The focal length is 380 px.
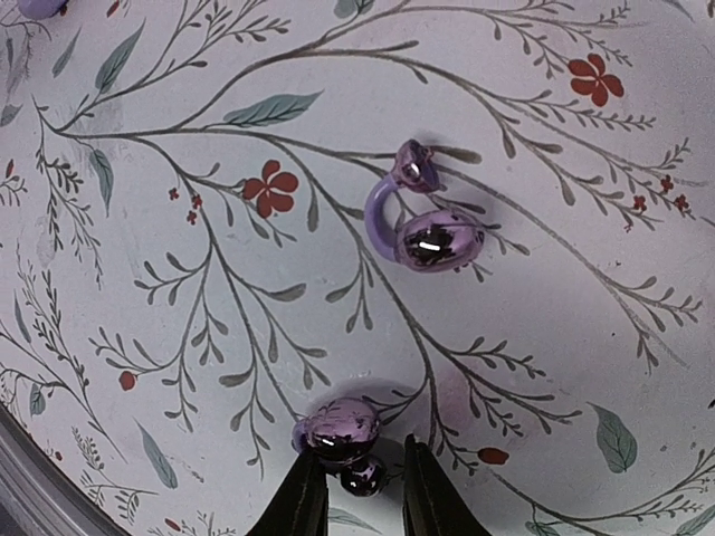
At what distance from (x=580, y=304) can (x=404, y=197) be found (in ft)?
0.163

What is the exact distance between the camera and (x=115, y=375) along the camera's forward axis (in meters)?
0.121

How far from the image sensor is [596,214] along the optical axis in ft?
0.253

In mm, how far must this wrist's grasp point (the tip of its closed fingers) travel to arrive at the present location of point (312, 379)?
27

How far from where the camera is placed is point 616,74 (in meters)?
0.072

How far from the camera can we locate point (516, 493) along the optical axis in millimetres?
88

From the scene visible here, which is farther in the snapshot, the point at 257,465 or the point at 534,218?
the point at 257,465

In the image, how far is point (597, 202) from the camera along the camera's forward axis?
7.7 centimetres

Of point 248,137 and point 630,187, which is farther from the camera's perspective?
point 248,137

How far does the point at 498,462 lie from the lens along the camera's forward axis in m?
0.089

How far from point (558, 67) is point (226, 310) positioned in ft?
0.359

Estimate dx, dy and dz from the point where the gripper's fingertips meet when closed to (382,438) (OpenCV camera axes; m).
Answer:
(0.005, -0.006, 0.003)

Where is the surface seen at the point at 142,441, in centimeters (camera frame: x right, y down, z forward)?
(-8.5, 6.9, 12.2)

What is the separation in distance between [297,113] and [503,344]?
7.8cm

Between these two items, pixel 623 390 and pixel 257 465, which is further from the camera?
pixel 257 465

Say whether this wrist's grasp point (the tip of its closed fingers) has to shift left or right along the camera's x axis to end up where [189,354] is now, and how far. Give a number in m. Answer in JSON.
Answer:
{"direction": "left", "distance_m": 0.055}

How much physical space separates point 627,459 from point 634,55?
4.28 inches

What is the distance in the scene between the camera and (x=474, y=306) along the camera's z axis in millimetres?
87

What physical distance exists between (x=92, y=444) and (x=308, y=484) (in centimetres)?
13.3

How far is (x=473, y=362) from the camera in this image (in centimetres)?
8.8

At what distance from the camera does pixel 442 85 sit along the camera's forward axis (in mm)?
83

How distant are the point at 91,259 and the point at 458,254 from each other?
128 millimetres

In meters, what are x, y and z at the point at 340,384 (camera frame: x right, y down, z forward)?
(-0.005, 0.031, 0.097)

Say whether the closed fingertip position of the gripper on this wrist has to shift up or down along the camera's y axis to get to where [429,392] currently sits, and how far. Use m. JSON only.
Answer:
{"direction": "up", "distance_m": 0.020}

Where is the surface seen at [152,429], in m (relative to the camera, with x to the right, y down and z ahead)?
(-0.077, 0.061, 0.119)
